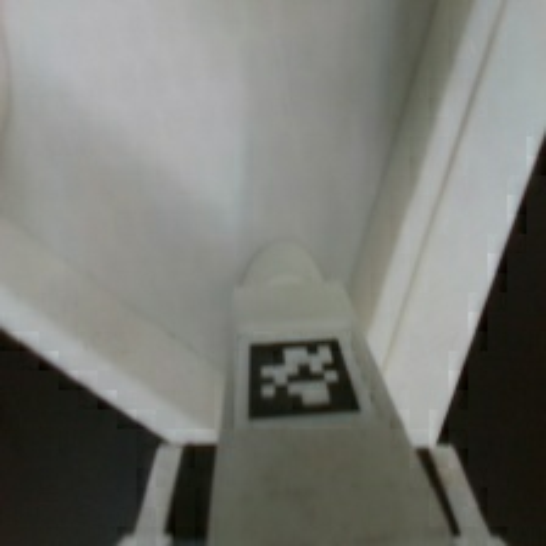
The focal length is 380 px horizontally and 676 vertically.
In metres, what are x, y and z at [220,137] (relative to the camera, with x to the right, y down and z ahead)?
(-0.019, -0.024, 0.128)

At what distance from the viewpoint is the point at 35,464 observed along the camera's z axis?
0.15 m

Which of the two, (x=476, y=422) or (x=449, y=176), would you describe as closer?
(x=449, y=176)

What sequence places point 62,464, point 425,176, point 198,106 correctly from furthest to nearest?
point 62,464, point 198,106, point 425,176

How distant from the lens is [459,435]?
146 millimetres

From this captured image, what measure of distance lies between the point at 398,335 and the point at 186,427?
64 mm

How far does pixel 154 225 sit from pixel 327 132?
61 millimetres

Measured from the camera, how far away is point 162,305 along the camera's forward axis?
5.34 inches

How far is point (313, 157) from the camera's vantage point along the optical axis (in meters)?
0.13

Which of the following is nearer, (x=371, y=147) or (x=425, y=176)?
(x=425, y=176)

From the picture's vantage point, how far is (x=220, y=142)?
12.8 centimetres

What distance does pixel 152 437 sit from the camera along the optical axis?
0.15 m

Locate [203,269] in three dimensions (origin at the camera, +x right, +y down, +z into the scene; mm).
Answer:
(-26, 0, 134)

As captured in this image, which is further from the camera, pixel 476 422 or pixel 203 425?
pixel 476 422

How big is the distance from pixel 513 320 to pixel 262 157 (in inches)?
3.81

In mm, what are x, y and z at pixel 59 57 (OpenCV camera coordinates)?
(-69, -38, 123)

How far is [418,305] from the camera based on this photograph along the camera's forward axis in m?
0.11

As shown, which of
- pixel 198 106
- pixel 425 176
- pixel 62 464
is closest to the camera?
pixel 425 176

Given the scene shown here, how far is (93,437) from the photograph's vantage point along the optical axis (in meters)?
0.14

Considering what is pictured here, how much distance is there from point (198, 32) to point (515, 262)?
0.12 metres

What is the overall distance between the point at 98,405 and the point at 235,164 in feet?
0.24

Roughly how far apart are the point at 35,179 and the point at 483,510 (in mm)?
177

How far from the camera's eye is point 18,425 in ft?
0.47
